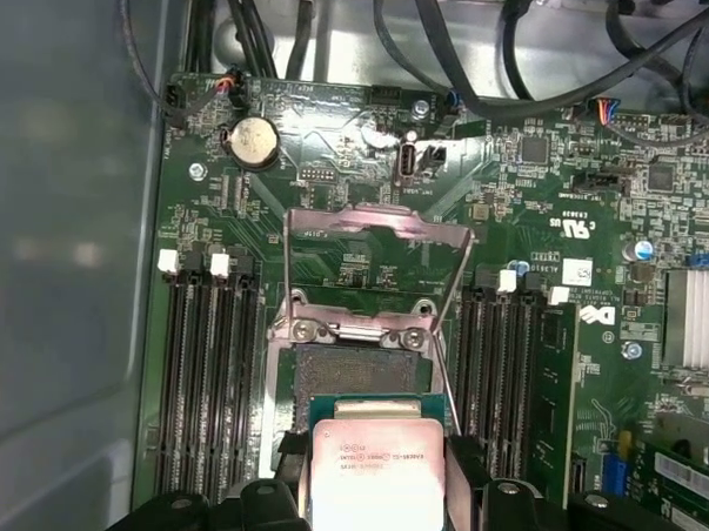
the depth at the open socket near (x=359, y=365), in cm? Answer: Its depth is about 19.6 centimeters.
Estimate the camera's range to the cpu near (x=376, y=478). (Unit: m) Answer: About 0.143 meters from the camera.
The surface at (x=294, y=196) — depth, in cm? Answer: The camera is 20.4 centimeters from the surface at (x=294, y=196).
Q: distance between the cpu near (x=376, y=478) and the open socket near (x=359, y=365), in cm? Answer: About 5.8 centimeters, straight-line.
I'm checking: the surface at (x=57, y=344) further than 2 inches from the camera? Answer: yes
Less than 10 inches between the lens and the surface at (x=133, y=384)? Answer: yes
